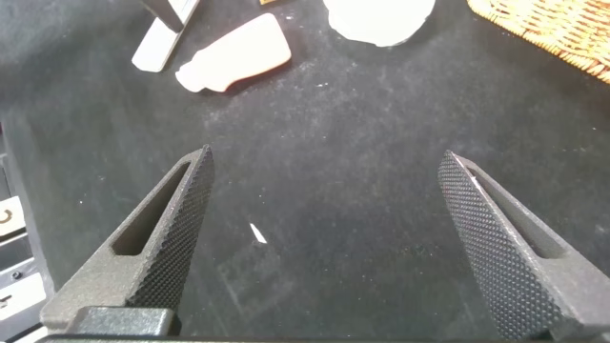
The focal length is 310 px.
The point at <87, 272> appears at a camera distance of 7.6 cm.
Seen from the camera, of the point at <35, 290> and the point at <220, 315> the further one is the point at <35, 290>.
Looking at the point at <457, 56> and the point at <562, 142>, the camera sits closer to the point at <562, 142>.
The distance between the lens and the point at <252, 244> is 25.6 cm.
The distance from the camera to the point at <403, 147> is 25.1 cm.
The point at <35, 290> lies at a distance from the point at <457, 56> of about 49.8 cm.
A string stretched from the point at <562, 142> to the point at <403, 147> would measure 11.0 cm.
